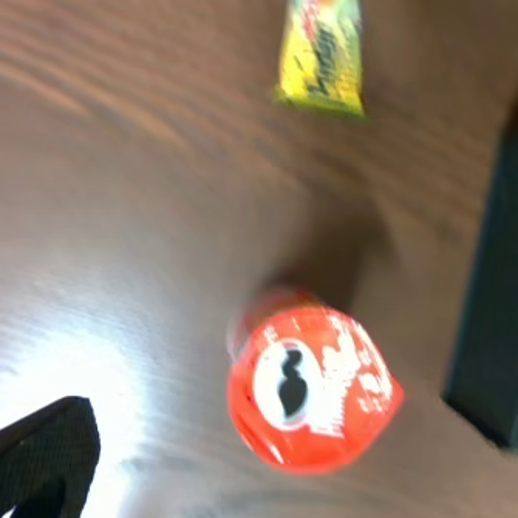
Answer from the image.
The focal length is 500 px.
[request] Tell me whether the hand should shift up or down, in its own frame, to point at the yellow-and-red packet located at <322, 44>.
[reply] up
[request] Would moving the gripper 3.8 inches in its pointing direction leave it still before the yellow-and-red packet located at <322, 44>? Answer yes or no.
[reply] yes
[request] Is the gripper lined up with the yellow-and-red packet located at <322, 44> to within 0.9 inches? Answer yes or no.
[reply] no
